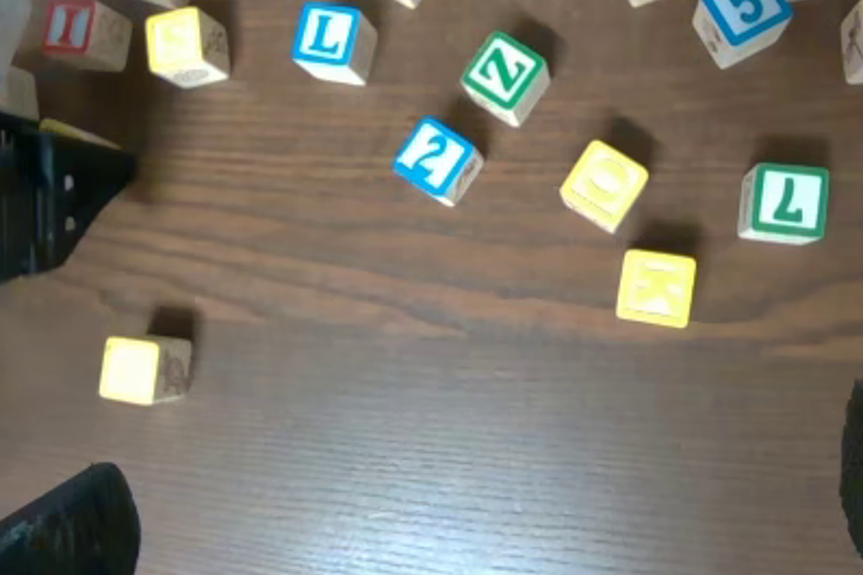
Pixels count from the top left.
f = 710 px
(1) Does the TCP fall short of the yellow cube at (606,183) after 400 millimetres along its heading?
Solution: No.
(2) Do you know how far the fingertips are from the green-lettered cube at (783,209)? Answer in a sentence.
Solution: Right now, the green-lettered cube at (783,209) is 250 millimetres from the gripper tips.
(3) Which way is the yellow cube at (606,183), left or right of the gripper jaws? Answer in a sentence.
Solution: The yellow cube at (606,183) is positioned to the gripper's right.
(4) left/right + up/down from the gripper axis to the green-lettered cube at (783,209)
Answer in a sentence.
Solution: Aligning the claw with the green-lettered cube at (783,209) in the gripper's own frame takes 134 millimetres to the right and 41 millimetres down.
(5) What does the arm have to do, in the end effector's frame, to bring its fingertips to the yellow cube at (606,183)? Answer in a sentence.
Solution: The TCP reaches the yellow cube at (606,183) after a tool-frame translation of 61 millimetres to the right, 36 millimetres down and 225 millimetres forward.
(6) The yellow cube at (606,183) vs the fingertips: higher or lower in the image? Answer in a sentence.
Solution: The yellow cube at (606,183) is higher in the image.
